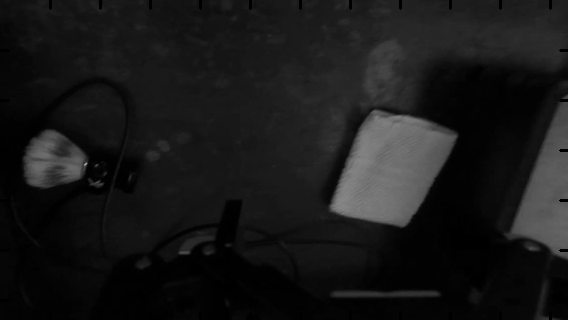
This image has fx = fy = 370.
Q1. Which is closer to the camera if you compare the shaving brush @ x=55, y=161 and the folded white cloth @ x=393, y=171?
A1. the shaving brush

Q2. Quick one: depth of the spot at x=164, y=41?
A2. approx. 14.7 inches

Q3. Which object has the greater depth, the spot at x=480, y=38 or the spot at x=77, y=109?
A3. the spot at x=480, y=38

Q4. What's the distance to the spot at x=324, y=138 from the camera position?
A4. approx. 17.6 inches

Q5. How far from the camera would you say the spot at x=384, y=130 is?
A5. approx. 17.0 inches

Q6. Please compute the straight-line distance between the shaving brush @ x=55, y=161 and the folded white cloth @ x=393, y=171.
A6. approx. 14.9 inches

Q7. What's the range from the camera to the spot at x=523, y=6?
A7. approx. 17.3 inches

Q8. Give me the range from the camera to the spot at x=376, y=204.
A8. approx. 18.6 inches

